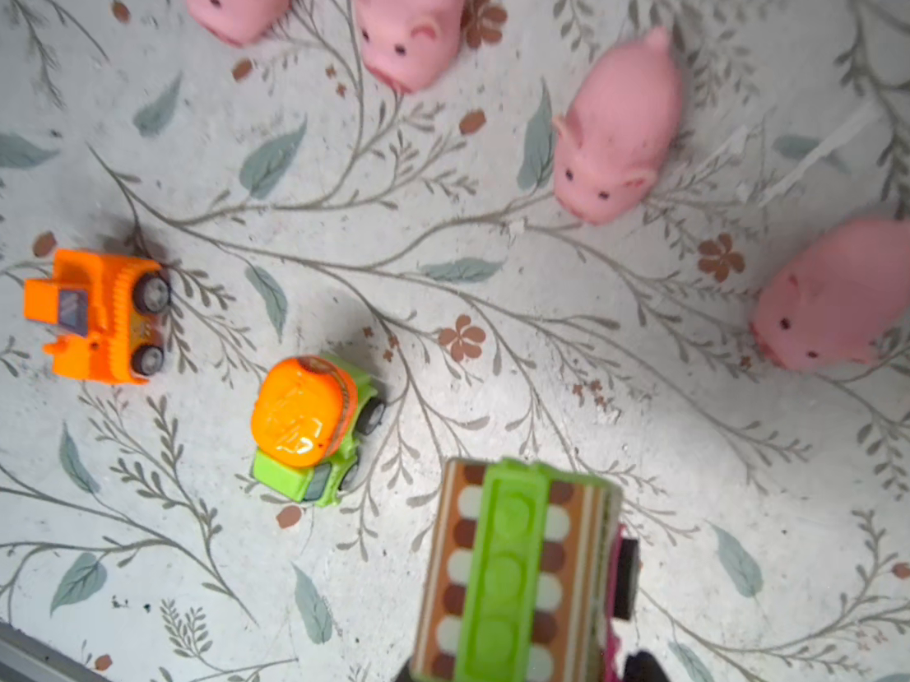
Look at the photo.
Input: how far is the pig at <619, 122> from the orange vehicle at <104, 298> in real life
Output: About 0.175 m apart.
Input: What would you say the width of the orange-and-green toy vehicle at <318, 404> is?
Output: I'd put it at 0.036 m.
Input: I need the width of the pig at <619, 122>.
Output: Probably around 0.030 m.
